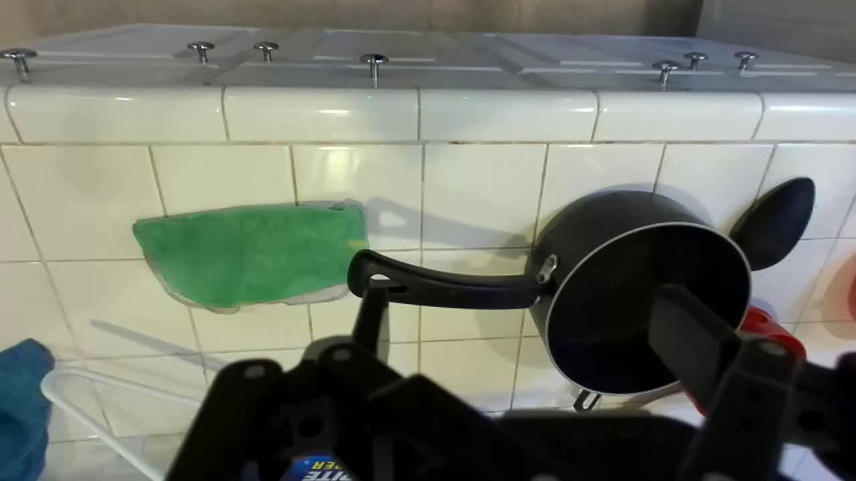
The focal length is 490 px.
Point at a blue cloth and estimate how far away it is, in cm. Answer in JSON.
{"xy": [25, 359], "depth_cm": 47.6}
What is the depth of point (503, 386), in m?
0.568
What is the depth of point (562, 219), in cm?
45.8
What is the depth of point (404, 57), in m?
0.494
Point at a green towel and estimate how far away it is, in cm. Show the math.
Pixel: (239, 256)
Edges: (152, 269), (366, 241)
Apparent span = √((366 - 152)² + (269 - 241)²) = 216 px
True span ≈ 19.7 cm
Depth = focal length · true span / apparent span = 490 · 19.7 / 216 = 44.7 cm
